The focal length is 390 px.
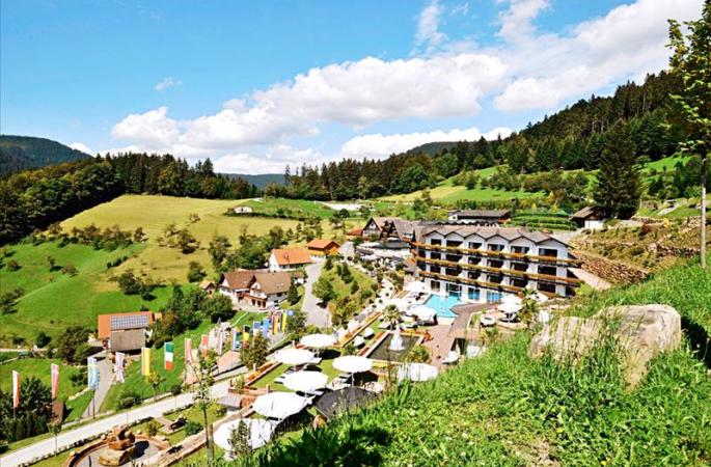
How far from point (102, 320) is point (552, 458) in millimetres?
55438

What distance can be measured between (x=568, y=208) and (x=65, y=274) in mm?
80660

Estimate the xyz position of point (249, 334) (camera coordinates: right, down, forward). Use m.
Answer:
(-9.98, 9.54, 36.94)

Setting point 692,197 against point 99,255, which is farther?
point 99,255

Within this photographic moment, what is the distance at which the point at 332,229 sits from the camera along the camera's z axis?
7662cm

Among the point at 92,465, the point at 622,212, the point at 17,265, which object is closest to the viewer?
the point at 92,465

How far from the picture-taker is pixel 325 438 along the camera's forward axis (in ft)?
13.8

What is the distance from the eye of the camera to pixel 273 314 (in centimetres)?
4122

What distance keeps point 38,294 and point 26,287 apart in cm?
900

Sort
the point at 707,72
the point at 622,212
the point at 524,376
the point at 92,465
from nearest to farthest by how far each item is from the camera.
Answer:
the point at 524,376 < the point at 707,72 < the point at 92,465 < the point at 622,212

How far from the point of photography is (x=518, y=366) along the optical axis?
5453 mm

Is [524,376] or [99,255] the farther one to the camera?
[99,255]

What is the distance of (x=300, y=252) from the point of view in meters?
62.4

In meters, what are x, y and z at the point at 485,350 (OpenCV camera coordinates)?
(2.26, 2.03, 6.82)

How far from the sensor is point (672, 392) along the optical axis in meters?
4.66

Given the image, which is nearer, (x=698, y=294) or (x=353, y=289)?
(x=698, y=294)

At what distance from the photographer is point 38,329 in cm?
4894

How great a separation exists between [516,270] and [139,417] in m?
32.2

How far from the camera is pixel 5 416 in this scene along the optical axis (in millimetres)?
29203

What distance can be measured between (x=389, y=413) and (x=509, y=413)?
4.57 ft

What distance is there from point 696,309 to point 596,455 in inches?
212

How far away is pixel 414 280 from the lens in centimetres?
4400

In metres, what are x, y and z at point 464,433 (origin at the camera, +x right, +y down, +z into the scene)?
(1.19, 2.19, 4.29)
